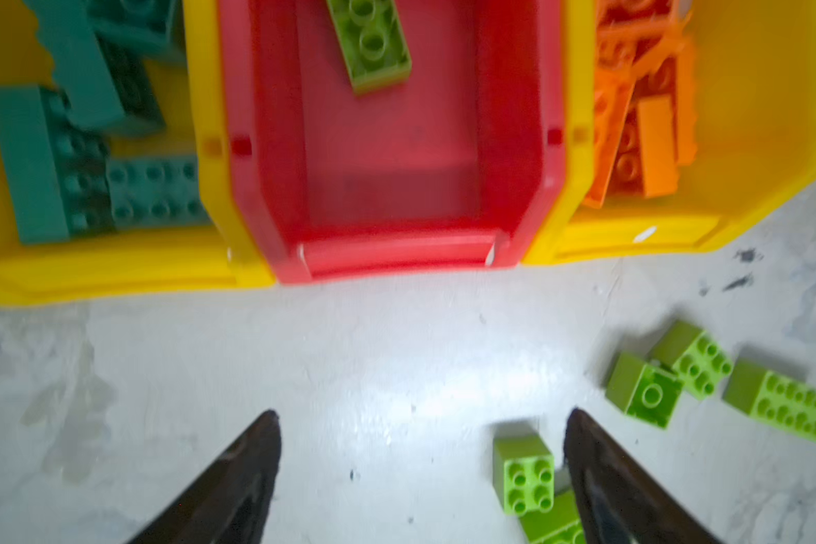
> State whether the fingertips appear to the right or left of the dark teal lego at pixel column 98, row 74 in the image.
right
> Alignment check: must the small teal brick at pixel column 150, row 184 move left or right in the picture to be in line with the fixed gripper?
right
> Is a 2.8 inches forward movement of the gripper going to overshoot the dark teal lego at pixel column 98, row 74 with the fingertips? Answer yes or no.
no
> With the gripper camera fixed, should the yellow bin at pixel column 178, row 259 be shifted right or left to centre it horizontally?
right
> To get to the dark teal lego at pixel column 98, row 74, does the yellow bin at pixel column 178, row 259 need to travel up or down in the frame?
up
